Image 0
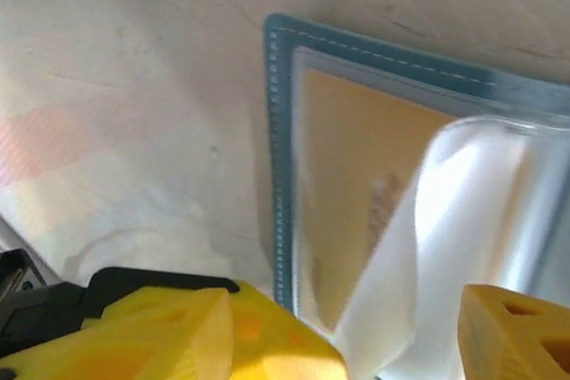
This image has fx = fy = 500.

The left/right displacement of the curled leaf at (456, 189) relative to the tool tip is 24 mm right.
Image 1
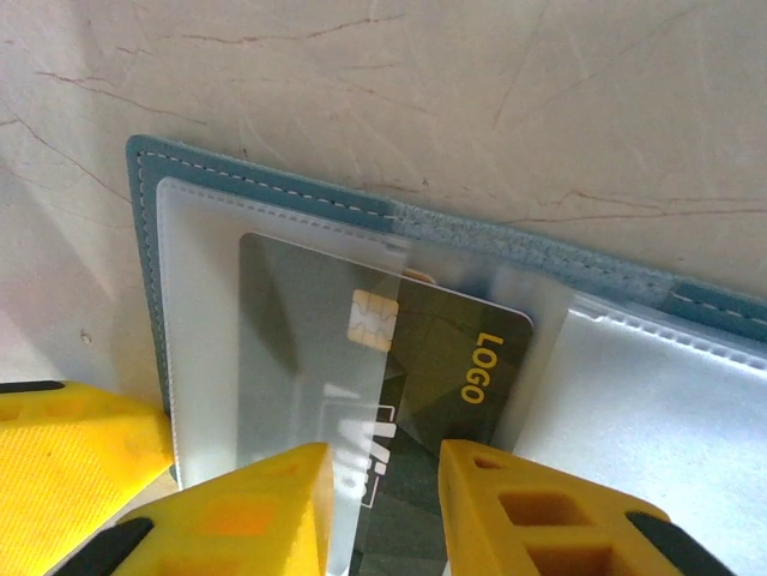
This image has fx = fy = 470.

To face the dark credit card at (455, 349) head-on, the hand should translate 12 mm right and 27 mm up.
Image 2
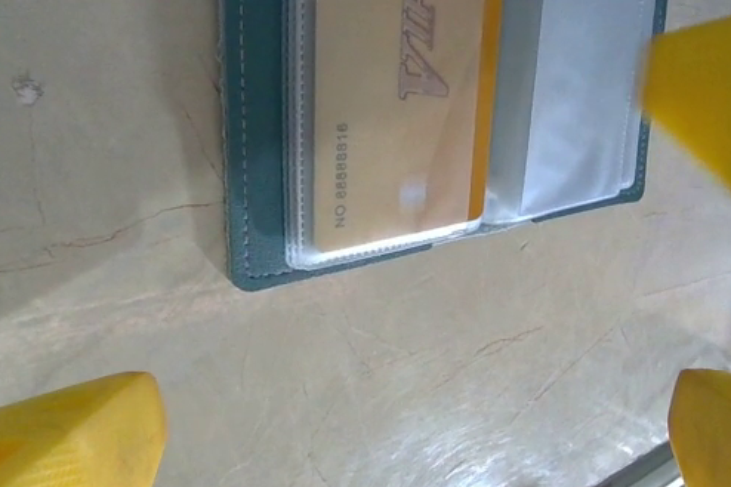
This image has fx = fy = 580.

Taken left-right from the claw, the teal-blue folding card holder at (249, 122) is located 35 mm left.
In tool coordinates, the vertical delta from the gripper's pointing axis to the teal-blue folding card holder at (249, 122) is 29 mm up.
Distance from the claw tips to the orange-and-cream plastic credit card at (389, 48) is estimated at 78 mm.
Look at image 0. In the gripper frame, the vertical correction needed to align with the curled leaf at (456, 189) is 15 mm up.
